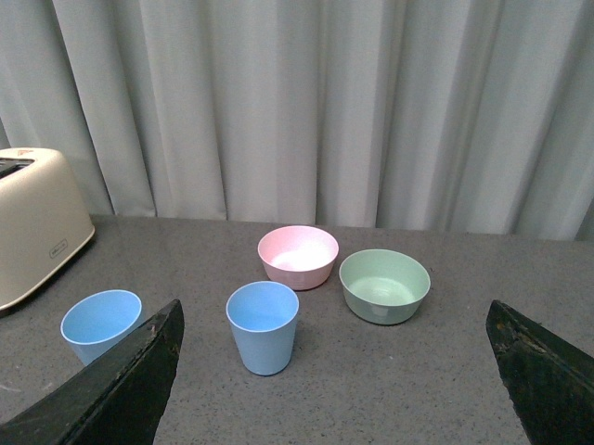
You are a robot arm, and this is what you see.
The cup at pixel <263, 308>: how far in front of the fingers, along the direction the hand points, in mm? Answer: Still 250 millimetres.
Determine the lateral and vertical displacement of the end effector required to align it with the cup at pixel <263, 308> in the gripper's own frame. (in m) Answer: Move 0.049 metres to the left and 0.228 metres down.
